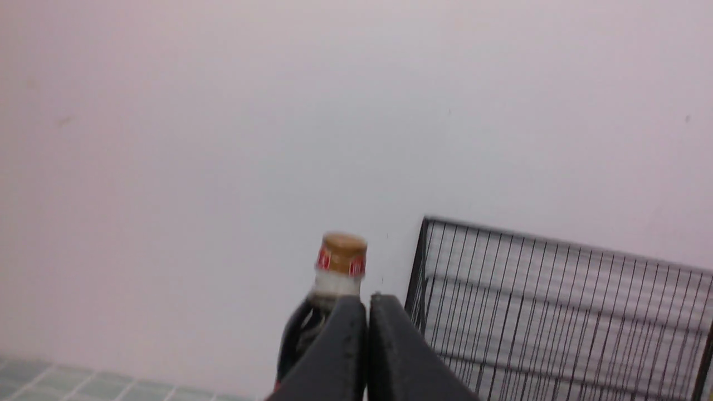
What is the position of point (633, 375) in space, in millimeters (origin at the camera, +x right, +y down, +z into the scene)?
(334, 206, 615)

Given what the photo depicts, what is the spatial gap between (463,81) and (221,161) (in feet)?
0.914

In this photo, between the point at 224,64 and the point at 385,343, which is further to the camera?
the point at 224,64

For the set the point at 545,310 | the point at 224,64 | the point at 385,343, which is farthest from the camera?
the point at 545,310

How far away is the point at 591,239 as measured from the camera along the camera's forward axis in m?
0.584

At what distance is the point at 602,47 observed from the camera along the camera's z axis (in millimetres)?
547

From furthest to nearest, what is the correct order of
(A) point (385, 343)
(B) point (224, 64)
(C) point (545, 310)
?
(C) point (545, 310)
(B) point (224, 64)
(A) point (385, 343)

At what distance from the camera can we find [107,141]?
1.801 feet

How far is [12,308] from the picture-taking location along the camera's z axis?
581mm

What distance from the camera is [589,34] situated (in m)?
0.545

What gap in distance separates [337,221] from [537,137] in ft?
0.797

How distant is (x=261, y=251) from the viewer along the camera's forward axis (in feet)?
1.888

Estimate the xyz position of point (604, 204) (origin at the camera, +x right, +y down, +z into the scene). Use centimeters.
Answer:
(28.0, -0.2, 57.7)

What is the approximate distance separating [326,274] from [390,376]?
0.794 ft

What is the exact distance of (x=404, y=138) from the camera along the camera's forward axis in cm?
55.7

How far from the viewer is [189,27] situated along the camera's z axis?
53.0cm

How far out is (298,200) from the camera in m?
0.566

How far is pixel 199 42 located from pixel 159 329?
1.074 feet

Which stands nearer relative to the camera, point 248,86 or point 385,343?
point 385,343

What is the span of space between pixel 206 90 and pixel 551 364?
51.0cm

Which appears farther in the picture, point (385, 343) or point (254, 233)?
point (254, 233)

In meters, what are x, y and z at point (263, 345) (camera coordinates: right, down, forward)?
(-0.113, 0.164, 0.596)

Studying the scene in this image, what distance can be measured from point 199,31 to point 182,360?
1.225 feet
